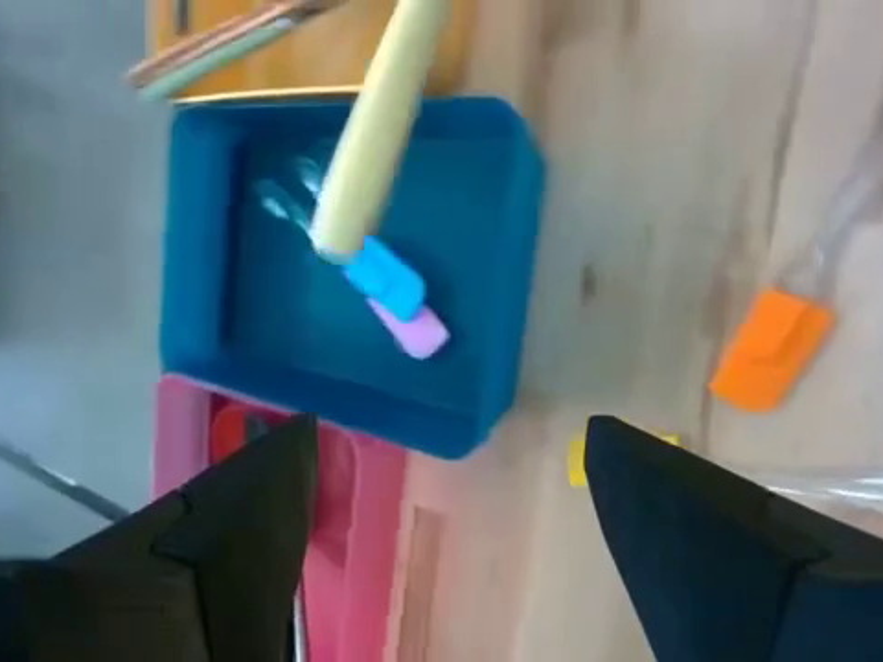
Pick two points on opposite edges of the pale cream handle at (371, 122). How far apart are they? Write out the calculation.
True size ≈ 1.8 cm
Endpoints: (350, 114), (407, 136)
Size in pixels = sqrt((407 - 350)^2 + (136 - 114)^2) = 61 px
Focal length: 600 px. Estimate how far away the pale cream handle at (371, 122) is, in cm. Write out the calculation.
Distance = focal length * true size / size in pixels = 600 * 1.8 / 61 = 17.7 cm
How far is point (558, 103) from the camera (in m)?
0.338
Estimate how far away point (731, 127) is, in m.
0.295
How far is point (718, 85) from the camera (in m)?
0.296
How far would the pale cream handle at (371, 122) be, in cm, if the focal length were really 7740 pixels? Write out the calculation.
Distance = focal length * true size / size in pixels = 7740 * 1.8 / 61 = 228.4 cm
